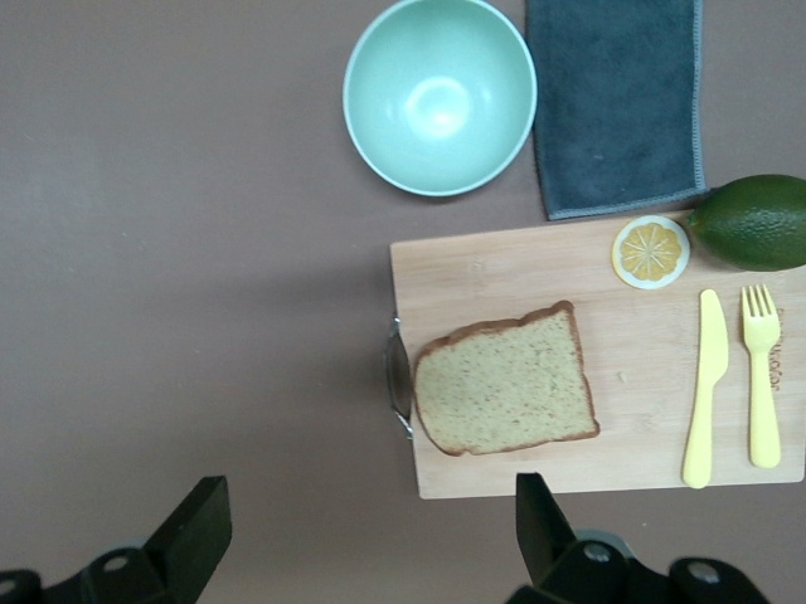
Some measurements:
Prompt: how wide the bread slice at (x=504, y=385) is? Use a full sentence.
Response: The span of the bread slice at (x=504, y=385) from edge to edge is 139 mm.

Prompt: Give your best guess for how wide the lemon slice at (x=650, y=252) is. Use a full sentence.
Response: The real width of the lemon slice at (x=650, y=252) is roughly 59 mm.

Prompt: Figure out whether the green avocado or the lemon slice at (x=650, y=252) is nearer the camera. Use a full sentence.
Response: Between the lemon slice at (x=650, y=252) and the green avocado, the one closer to the camera is the green avocado.

